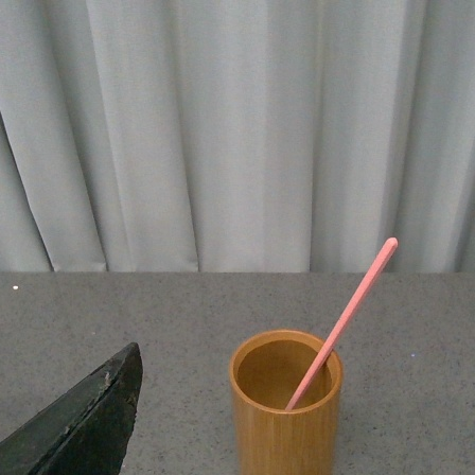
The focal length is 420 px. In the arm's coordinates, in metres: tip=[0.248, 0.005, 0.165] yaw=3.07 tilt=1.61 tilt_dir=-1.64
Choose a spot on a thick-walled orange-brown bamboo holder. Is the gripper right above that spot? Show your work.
Thick-walled orange-brown bamboo holder: at (286, 447)
Spot straight below the gripper: below the image
Gap right in the image ~ -0.004 m
Gap up in the image ~ 0.113 m
Image right, in the arm's axes = (cos(yaw), sin(yaw)) = (cos(3.07), sin(3.07)) = (-0.997, 0.072)
Image up, in the arm's axes = (-sin(yaw), cos(yaw)) = (-0.072, -0.997)
Move = gap right * image right + gap up * image up = -0.004 * (-0.997, 0.072) + 0.113 * (-0.072, -0.997) = (-0.004, -0.113) m
Goal = tip + move = (0.248, 0.005) + (-0.004, -0.113) = (0.244, -0.108) m
Length of the move = sqrt((-0.004)**2 + (-0.113)**2) = 0.113 m
Lined up (within 0.02 m)? 0.113 >= 0.02, so no
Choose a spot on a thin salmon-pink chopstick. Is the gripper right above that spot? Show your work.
Thin salmon-pink chopstick: at (390, 246)
Spot straight below the gripper: below the image
Gap right in the image ~ 0.069 m
Gap up in the image ~ 0.179 m
Image right, in the arm's axes = (cos(yaw), sin(yaw)) = (cos(3.07), sin(3.07)) = (-0.997, 0.072)
Image up, in the arm's axes = (-sin(yaw), cos(yaw)) = (-0.072, -0.997)
Move = gap right * image right + gap up * image up = 0.069 * (-0.997, 0.072) + 0.179 * (-0.072, -0.997) = (-0.082, -0.173) m
Goal = tip + move = (0.248, 0.005) + (-0.082, -0.173) = (0.166, -0.168) m
Length of the move = sqrt((-0.082)**2 + (-0.173)**2) = 0.191 m
Lined up (within 0.02 m)? 0.191 >= 0.02, so no
